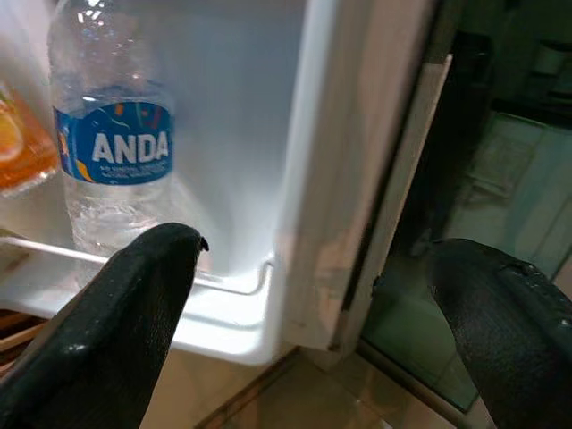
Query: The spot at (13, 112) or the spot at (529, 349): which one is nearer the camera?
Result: the spot at (529, 349)
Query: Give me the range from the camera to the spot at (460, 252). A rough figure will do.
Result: 9 cm
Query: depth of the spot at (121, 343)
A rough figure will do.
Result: 6 cm
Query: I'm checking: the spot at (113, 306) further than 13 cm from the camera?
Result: no
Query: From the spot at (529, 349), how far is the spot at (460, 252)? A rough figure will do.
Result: 3 cm
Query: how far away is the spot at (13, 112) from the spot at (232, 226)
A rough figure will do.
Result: 15 cm
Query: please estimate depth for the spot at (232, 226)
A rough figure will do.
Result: 27 cm
